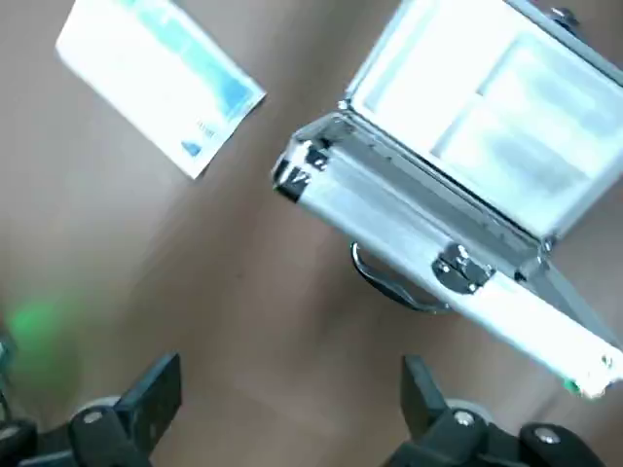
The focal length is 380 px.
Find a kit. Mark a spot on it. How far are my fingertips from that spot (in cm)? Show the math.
Where the fingertips would meet: pixel (293, 361), depth ~ 15.6 cm
Kit: pixel (438, 243), depth ~ 21.9 cm
Ahead = object depth - fingertip depth = 21.9 - 15.6 = 6.3 cm
Right of the fingertips ~ 8.1 cm
Down from the fingertips ~ -4.8 cm
Distance = sqrt(ahead**2 + right**2 + down**2) = sqrt(6.3**2 + 8.1**2 + (-4.8)**2) = 11.3 cm
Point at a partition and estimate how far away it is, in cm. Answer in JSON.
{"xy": [467, 121], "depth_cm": 37.8}
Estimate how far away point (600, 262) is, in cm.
47.8
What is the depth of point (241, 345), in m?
0.566
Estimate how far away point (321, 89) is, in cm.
46.2
